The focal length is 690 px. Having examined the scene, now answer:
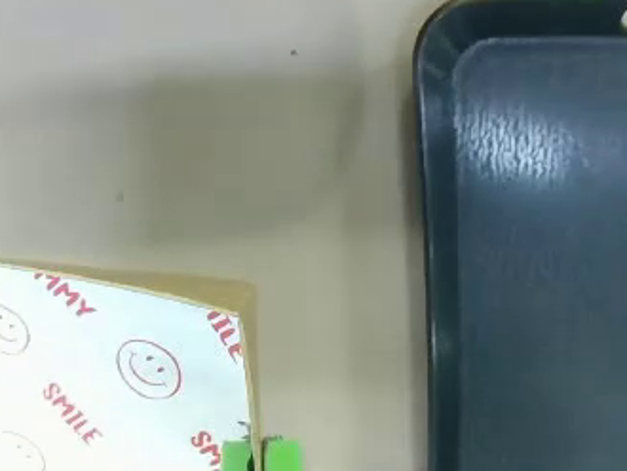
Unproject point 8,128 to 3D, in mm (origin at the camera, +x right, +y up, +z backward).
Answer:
(-155, 58, -326)

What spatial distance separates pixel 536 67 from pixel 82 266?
246 millimetres

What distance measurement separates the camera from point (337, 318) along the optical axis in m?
0.34

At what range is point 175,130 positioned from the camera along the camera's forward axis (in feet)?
1.06

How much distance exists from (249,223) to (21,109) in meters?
0.13

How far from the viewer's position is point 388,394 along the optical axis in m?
0.35

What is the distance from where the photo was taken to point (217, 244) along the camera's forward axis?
33.7 centimetres

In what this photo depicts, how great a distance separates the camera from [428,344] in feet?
1.06

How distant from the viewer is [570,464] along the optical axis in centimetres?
35.4

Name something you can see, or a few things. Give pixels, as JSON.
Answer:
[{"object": "box", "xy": [37, 413]}]

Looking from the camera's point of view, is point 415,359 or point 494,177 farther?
point 415,359

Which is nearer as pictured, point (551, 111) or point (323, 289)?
point (551, 111)

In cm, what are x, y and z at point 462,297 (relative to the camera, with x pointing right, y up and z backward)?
(7.3, -2.9, -33.2)

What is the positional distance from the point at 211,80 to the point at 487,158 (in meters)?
0.13

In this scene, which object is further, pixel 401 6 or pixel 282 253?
pixel 282 253

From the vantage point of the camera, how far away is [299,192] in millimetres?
329

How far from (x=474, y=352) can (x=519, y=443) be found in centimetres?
6.3

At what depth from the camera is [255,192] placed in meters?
0.33
